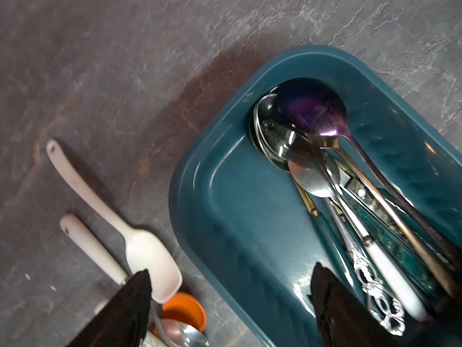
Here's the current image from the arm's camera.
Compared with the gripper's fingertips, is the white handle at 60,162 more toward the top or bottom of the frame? The white handle at 60,162 is nearer the top of the frame than the gripper's fingertips.
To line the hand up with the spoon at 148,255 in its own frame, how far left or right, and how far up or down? It's 0.077 m left and 0.086 m down in the gripper's frame.
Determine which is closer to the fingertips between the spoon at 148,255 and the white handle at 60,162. Pretty sure it's the spoon.
